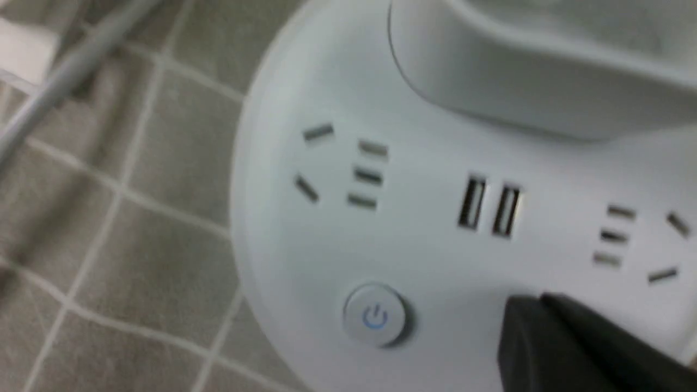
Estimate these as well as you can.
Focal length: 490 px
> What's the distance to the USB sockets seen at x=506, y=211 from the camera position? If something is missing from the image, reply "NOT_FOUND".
~12.7 cm
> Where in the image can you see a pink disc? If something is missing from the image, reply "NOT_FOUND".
NOT_FOUND
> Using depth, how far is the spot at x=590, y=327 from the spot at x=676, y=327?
~4.6 cm
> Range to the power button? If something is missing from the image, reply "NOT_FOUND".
~12.7 cm
